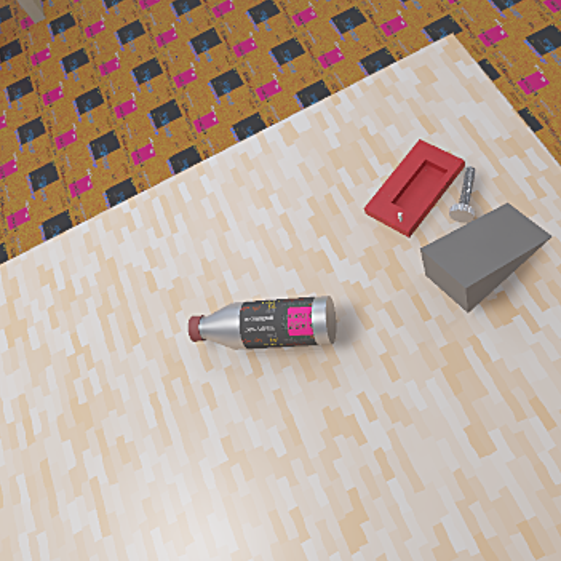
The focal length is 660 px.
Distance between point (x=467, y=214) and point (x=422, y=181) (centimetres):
8.2
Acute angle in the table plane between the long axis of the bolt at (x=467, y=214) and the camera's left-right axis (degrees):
73
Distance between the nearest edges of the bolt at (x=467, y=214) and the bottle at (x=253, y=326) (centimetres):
16.8
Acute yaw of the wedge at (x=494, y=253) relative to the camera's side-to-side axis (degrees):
38
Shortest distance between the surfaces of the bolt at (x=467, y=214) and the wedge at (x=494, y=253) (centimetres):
0.8
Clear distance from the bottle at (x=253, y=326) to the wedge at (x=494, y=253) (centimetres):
10.8
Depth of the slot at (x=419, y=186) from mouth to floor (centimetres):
1.0
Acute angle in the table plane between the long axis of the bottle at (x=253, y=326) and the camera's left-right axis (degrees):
4
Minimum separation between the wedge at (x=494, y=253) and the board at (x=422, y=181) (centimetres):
5.0
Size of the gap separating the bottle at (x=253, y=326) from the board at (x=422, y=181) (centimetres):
11.9
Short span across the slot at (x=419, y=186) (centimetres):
3.3
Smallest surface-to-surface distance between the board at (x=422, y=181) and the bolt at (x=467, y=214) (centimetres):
0.9
